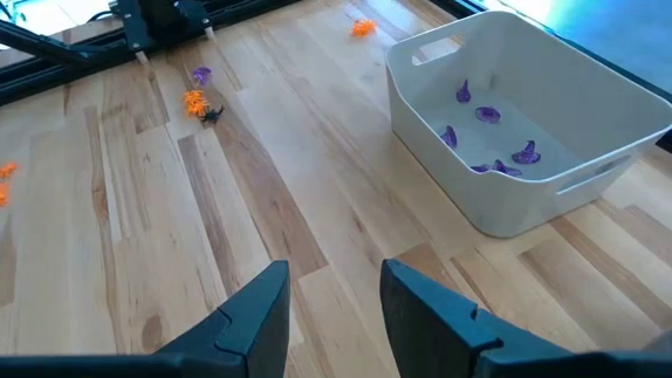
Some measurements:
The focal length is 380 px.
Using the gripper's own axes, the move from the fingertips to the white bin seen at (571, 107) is 22.6 centimeters to the right, 2.4 centimeters up and 24.9 centimeters forward.
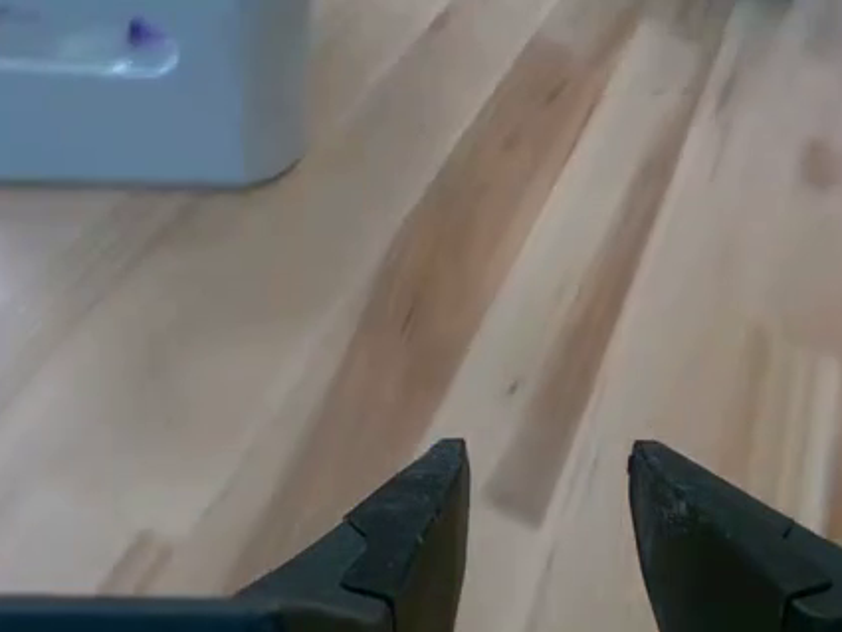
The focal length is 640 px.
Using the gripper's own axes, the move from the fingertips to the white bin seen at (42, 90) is 14.5 centimeters to the left, 6.7 centimeters up and 10.7 centimeters forward.
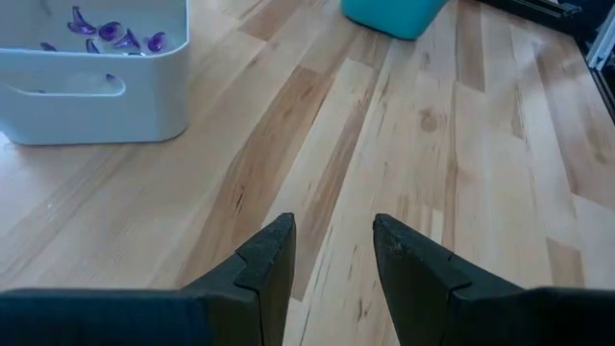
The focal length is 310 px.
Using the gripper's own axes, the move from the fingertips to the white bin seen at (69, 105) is 16.5 centimeters to the left, 3.0 centimeters up and 10.4 centimeters forward.
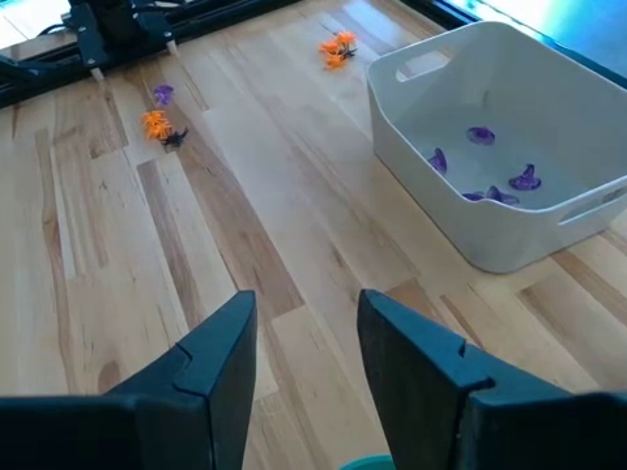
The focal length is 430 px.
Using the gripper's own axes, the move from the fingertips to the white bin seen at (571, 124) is 22.8 centimeters to the right, 2.0 centimeters up and 25.1 centimeters forward.
